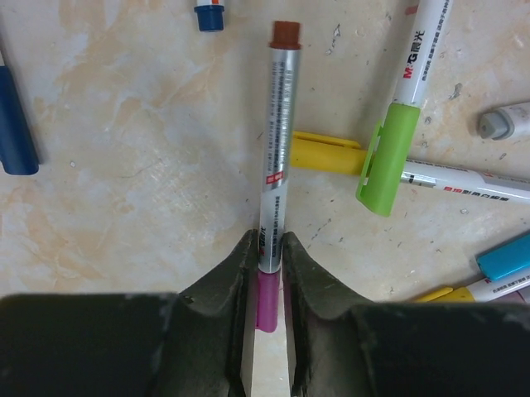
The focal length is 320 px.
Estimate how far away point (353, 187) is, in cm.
14.5
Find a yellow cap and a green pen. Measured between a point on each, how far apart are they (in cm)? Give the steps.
Yellow cap: pixel (313, 152), depth ≈ 12.9 cm
Green pen: pixel (391, 142), depth ≈ 11.6 cm
Gap in the image plane ≈ 2.7 cm
Depth gap = 12.9 - 11.6 = 1.3 cm
Total distance = √(gap in the image plane² + depth gap²) = √(2.7² + 1.3²) = 3.0 cm
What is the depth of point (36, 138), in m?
0.136
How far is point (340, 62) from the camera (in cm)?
12.4
